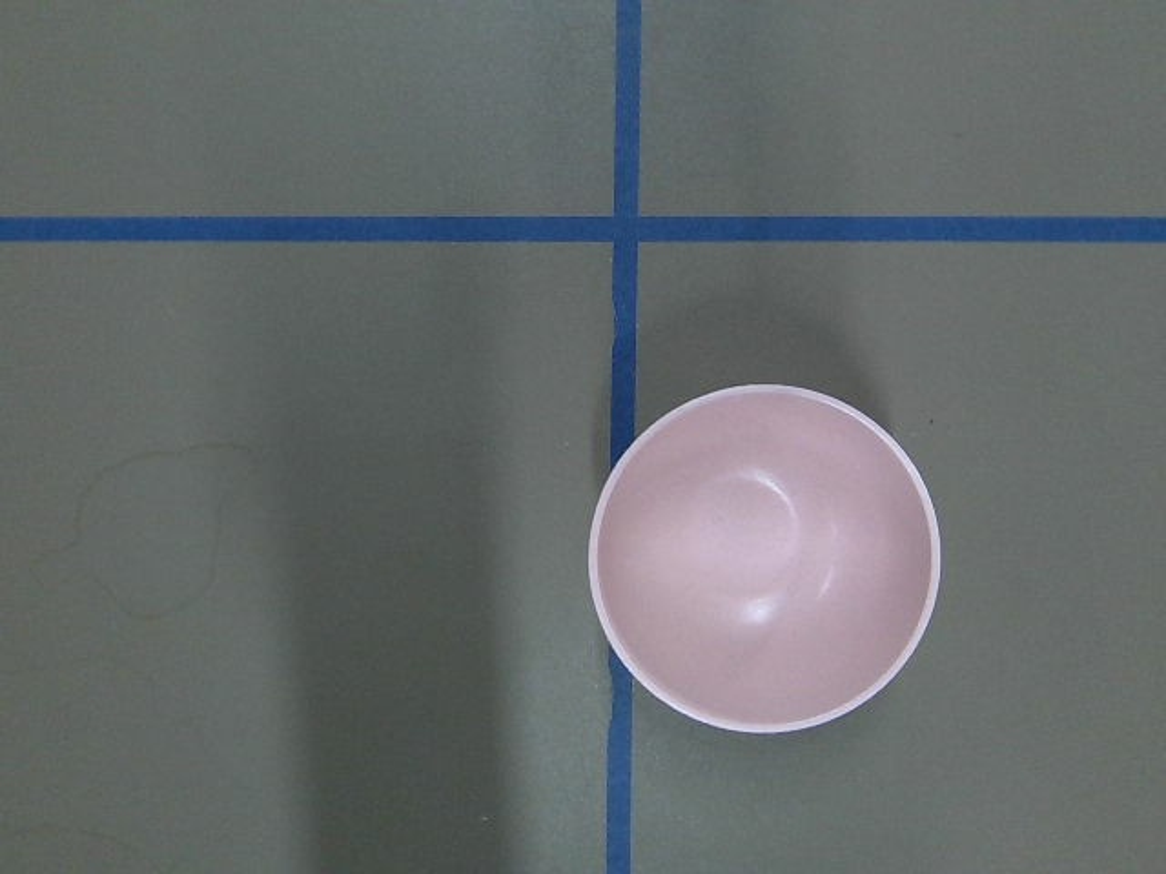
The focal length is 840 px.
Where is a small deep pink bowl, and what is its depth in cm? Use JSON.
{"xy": [766, 554], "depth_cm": 34.6}
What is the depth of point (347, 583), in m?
0.355
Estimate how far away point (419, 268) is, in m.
0.349
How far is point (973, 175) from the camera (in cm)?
34.3
